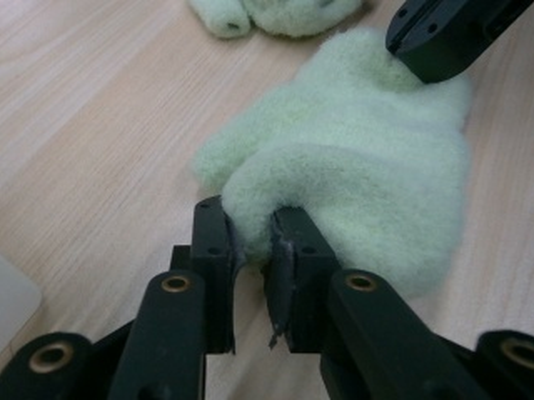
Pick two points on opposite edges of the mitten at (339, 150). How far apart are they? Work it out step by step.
True size ≈ 6.6 cm
Edge pixels: (228, 123), (465, 181)
Size in pixels = sqrt((465 - 228)^2 + (181 - 123)^2) = 244 px
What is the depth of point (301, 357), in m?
0.105
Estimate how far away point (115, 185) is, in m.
0.141
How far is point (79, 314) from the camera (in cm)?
11.6
